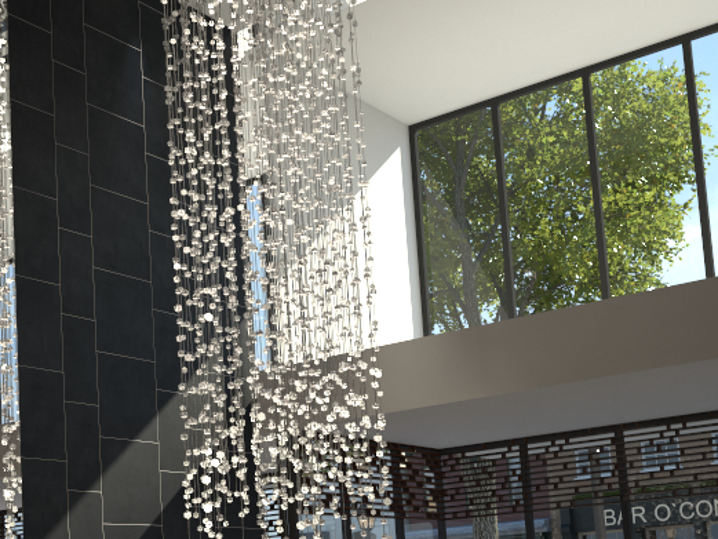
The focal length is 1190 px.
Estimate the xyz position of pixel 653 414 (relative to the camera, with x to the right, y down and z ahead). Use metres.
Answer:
(2.33, 1.16, 9.57)

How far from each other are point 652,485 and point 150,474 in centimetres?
427

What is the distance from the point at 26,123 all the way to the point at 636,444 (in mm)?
5528

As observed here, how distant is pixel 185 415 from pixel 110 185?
1.84m

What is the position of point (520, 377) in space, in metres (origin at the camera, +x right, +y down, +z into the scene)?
(1.08, 0.73, 8.08)

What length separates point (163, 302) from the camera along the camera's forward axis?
27.0 feet

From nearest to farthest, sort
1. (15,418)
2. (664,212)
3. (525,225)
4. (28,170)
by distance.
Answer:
1. (15,418)
2. (28,170)
3. (664,212)
4. (525,225)

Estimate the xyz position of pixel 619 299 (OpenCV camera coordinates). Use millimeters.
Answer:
(1654, 213, 7816)

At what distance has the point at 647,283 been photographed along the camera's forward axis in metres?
10.2

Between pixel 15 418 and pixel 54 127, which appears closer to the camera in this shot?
pixel 15 418

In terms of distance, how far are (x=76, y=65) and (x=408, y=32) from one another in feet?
9.90

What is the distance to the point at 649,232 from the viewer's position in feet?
33.7

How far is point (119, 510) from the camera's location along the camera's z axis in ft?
24.3

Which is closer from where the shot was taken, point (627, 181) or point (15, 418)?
point (15, 418)

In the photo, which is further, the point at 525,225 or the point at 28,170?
the point at 525,225

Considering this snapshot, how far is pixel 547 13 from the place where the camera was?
988 cm

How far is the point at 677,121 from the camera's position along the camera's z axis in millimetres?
10357

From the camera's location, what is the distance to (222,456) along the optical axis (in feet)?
22.0

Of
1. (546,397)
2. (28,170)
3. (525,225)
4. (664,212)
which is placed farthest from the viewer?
(525,225)

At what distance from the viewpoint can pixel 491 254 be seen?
36.3ft

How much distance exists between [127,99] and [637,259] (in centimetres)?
449

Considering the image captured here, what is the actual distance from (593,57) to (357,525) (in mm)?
4468

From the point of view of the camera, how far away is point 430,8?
964cm
